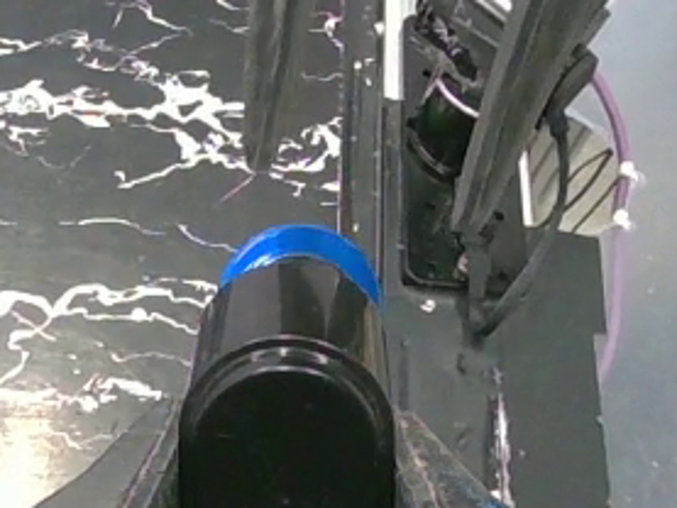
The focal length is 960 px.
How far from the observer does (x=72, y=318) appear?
47.2 centimetres

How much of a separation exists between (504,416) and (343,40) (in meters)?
0.261

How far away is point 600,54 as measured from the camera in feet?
2.118

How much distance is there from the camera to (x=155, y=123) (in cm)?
54.7

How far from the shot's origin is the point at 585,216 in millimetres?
569

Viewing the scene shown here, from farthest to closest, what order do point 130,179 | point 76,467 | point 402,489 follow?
1. point 130,179
2. point 76,467
3. point 402,489

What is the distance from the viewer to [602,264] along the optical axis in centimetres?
55.3

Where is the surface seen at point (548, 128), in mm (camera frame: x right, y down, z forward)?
(107, -64, 498)

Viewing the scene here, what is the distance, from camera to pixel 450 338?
1.681ft

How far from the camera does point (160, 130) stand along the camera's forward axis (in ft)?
1.787

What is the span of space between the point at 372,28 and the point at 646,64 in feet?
0.608

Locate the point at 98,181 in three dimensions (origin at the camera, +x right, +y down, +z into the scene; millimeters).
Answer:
(-130, -39, 518)

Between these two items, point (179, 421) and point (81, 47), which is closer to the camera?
point (179, 421)

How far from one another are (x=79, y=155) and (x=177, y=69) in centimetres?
8.5

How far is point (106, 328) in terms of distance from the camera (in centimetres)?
47.3

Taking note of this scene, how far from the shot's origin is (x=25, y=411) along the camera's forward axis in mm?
442

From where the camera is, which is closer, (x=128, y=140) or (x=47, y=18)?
(x=128, y=140)

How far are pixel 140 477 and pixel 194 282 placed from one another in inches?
15.51

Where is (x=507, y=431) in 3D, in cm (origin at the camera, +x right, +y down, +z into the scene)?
(8.5, 9.0, 48.5)

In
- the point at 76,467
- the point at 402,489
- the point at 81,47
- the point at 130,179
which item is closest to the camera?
the point at 402,489

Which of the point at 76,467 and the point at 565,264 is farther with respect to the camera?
the point at 565,264

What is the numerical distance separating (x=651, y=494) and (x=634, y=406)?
4.8 cm

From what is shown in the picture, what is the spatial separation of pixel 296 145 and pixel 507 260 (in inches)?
5.38
